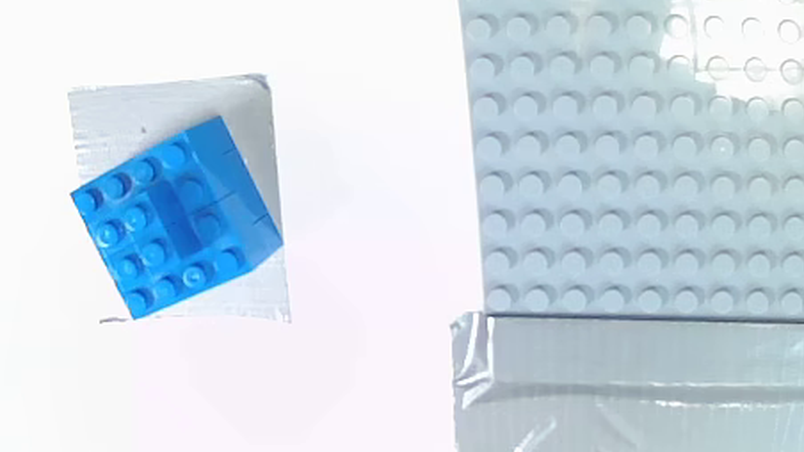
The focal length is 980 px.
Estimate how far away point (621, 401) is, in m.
0.202
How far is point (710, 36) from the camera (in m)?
0.167
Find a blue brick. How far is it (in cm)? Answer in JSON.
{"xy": [180, 223], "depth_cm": 19.7}
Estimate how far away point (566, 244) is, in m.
0.194
